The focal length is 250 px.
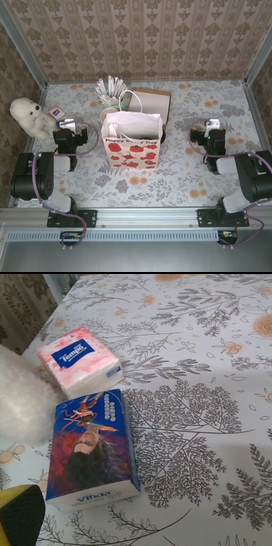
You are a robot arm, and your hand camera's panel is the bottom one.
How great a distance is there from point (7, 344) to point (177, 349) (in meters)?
0.25

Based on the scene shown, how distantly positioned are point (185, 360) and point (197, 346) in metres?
0.02

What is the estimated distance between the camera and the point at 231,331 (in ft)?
0.80

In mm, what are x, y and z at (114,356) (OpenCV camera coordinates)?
(-18, -46, 218)

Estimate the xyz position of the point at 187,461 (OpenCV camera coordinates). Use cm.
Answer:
(3.6, 3.5, 17.1)

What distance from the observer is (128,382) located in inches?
9.12

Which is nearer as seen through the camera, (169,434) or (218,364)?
(169,434)

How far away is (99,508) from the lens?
166mm

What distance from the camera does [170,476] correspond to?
168mm

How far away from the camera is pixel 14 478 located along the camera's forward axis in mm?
196

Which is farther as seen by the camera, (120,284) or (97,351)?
(120,284)

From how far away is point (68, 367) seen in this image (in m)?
0.22

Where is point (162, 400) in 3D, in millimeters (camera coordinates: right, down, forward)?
(22, -8, 209)

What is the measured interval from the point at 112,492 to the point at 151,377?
0.11 metres

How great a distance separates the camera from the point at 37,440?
0.663 feet

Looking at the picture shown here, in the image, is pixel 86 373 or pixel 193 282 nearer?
pixel 86 373

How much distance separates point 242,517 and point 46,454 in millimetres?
147

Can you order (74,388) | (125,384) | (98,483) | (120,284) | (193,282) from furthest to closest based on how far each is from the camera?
1. (120,284)
2. (193,282)
3. (125,384)
4. (74,388)
5. (98,483)

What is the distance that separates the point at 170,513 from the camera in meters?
0.15

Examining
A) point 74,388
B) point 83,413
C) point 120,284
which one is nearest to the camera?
point 83,413

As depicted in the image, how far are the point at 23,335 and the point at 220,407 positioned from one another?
1.086ft

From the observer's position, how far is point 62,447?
0.553 ft

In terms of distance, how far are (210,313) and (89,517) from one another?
0.23 metres
